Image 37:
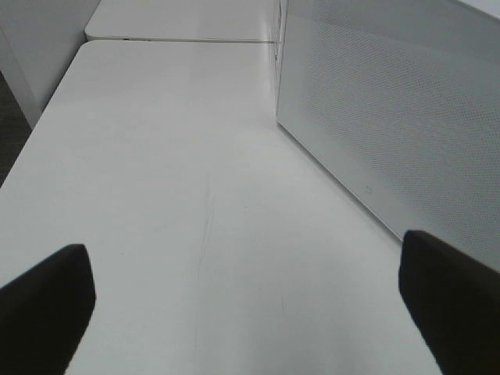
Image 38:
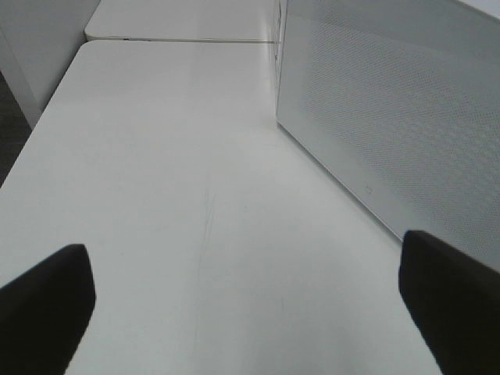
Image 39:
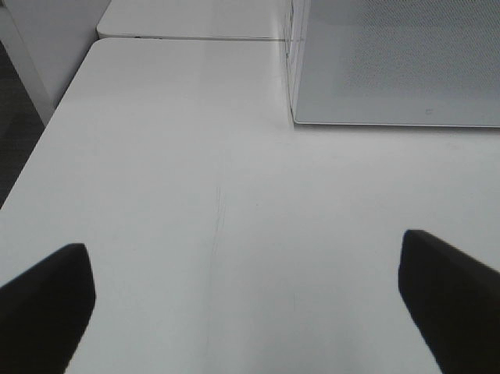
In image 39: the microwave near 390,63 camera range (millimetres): 460
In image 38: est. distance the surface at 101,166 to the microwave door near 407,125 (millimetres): 362
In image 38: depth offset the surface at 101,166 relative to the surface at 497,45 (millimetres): 238
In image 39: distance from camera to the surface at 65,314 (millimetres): 104
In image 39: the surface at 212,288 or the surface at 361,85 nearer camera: surface at 212,288
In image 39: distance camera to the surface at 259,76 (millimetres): 643
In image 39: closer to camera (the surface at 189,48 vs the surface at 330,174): surface at 330,174
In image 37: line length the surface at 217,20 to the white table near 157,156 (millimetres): 374
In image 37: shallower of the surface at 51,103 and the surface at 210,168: surface at 210,168
